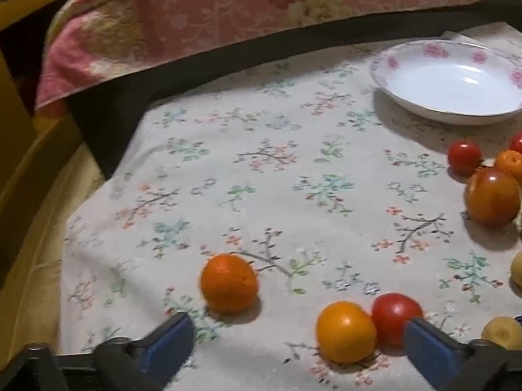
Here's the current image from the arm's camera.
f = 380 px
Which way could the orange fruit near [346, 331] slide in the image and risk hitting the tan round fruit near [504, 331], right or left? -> Right
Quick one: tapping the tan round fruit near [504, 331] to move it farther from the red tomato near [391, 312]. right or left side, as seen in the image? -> Left
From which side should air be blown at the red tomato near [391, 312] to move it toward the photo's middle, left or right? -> Right
